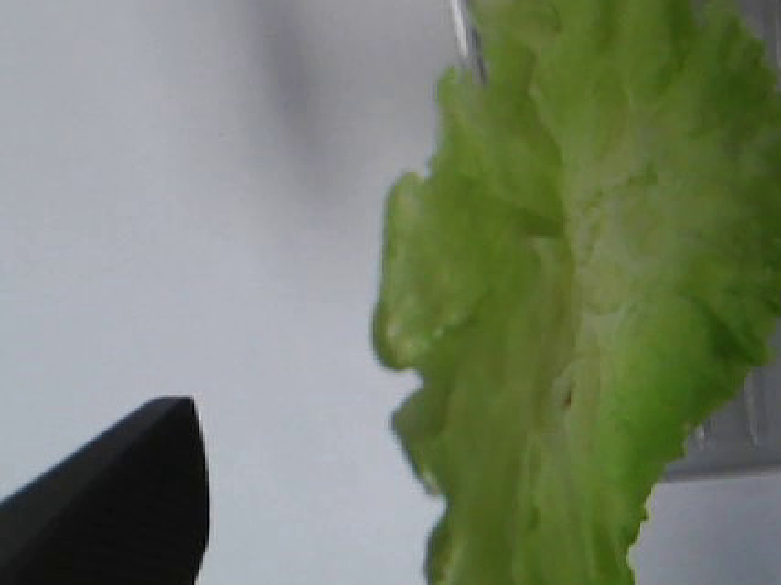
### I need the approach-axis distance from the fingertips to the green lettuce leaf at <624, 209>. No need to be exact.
I'd say 4 centimetres.

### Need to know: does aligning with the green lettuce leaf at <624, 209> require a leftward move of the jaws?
no

